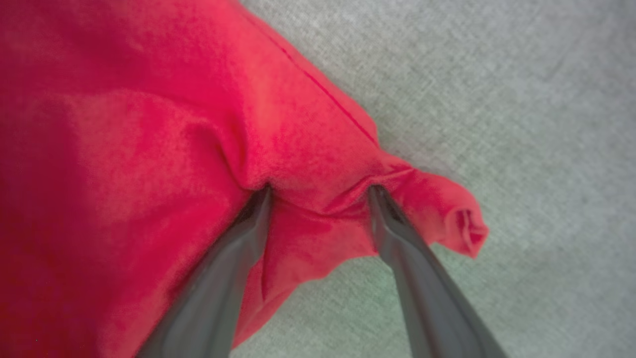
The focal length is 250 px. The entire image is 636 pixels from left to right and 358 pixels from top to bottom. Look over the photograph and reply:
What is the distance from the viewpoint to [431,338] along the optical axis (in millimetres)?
57

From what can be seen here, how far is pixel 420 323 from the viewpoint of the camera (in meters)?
0.061

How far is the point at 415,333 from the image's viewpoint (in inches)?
2.44
